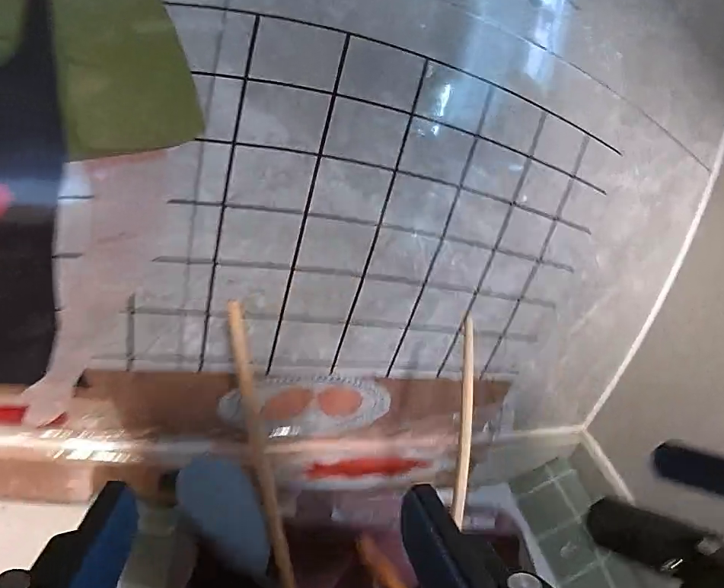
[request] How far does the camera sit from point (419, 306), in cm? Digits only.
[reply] 28.3
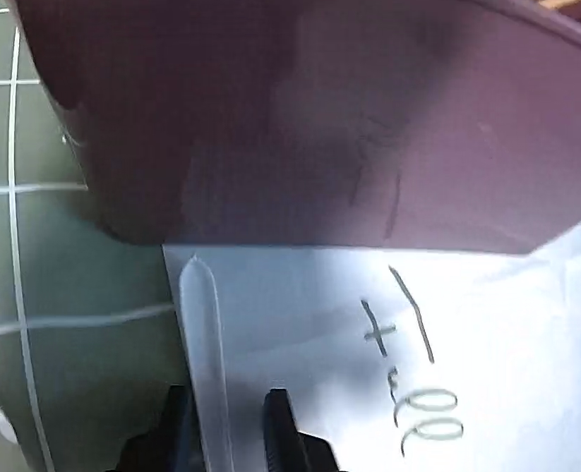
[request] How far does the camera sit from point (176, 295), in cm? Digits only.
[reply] 13.0
